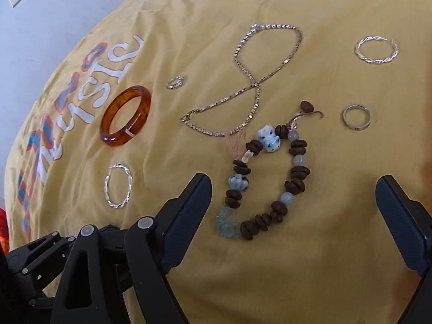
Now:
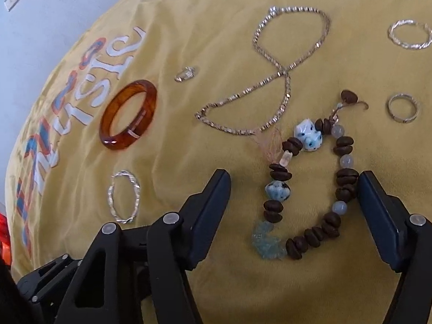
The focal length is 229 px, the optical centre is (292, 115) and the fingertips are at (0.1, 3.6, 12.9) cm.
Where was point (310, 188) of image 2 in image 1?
[267, 182]
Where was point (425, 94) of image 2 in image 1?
[380, 104]
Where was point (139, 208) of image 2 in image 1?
[131, 195]
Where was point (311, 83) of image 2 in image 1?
[277, 94]
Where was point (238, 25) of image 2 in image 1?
[224, 39]
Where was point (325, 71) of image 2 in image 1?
[291, 83]
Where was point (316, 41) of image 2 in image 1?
[286, 57]
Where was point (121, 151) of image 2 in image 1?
[118, 147]
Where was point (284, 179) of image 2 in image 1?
[244, 173]
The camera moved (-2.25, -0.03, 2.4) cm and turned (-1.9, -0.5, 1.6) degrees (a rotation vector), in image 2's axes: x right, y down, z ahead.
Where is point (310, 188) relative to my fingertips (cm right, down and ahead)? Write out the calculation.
Same point in image 1: (267, 182)
Lens distortion: small
Without the rotation = (267, 182) rotated by (1.9, 0.5, -1.6) degrees = (271, 174)
Parallax in x = 271 - 310 = -39 px
Pixels from centre = 271 - 292 = -21 px
Depth = (focal length * move right - pixels from centre * move ahead) / parallax = (229 * (-2.25) - (-21) * 2.4) / (-39) = (-515.25 - (-50.4)) / (-39) = -464.85 / (-39) = 11.9 cm
Right of the camera ≈ 1.0 cm
Down from the camera ≈ 4.0 cm
Offset = (right, down, depth) - fingertips = (1.0, 4.0, 11.9) - (0.1, 3.6, 12.9) = (0.9, 0.4, -1.0) cm
Would the fingertips close on that exact spot? yes
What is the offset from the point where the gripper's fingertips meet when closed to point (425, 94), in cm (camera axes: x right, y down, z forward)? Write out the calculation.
Same point in image 1: (380, 104)
Lens distortion: too large to triangulate
Depth ≈ 12.6 cm
Right of the camera ≈ 8.3 cm
Down from the camera ≈ -1.3 cm
Offset = (right, down, depth) - fingertips = (8.3, -1.3, 12.6) - (0.1, 3.6, 12.9) = (8.2, -4.9, -0.3) cm
Would the fingertips close on that exact spot? no
